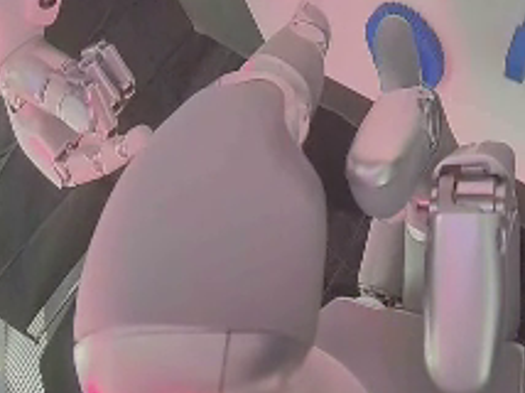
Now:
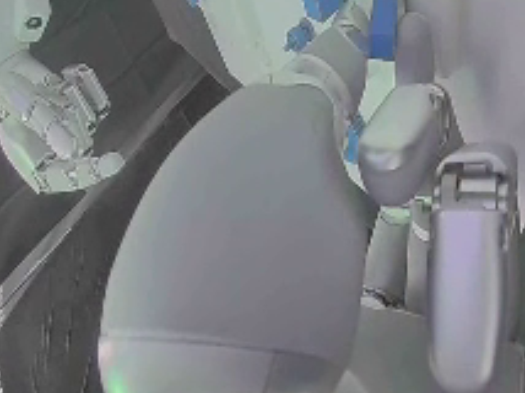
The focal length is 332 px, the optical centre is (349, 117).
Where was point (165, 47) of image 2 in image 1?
[192, 46]
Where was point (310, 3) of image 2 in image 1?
out of view
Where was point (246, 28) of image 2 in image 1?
out of view
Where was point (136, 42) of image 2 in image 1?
[160, 49]
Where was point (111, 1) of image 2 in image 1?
[132, 10]
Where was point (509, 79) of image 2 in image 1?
out of view
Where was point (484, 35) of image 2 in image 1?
out of view
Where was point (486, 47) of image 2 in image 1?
out of view
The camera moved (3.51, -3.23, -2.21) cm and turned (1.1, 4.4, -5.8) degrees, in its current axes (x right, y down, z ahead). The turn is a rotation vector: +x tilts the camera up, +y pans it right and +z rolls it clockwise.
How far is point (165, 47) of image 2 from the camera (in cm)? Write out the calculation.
In image 1: (192, 46)
Lens distortion: too large to triangulate
Depth by eye ≈ 124.9 cm
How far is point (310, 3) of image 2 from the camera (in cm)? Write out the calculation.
In image 1: out of view, so can't triangulate
Depth by eye ≈ 14.7 cm
